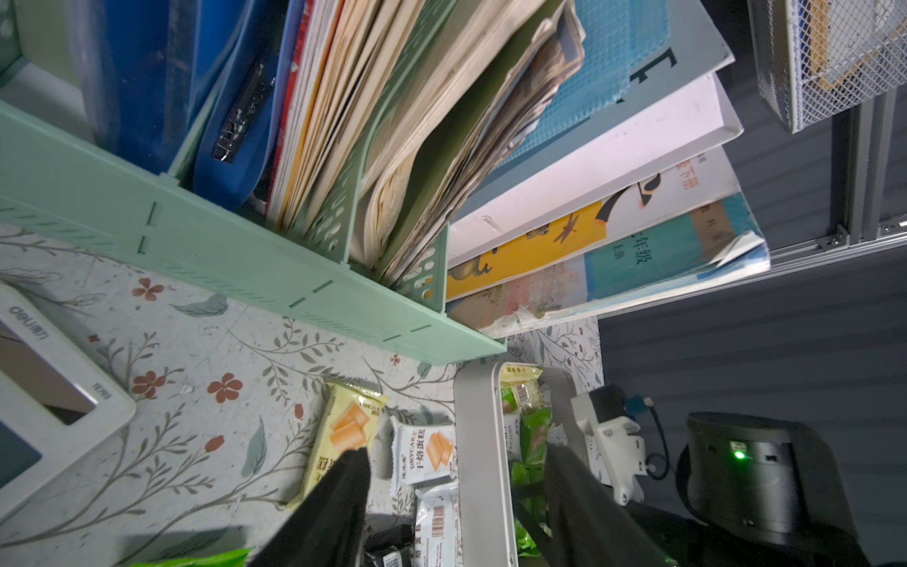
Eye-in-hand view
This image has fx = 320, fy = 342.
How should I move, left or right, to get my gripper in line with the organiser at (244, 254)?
left
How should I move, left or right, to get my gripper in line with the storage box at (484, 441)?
right
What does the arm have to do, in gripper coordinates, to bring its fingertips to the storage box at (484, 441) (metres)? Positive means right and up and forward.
0.031, -0.175, 0.144
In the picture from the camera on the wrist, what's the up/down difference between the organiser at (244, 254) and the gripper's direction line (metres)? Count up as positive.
0.026
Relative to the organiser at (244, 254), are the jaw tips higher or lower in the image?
lower
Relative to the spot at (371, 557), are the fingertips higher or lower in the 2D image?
higher
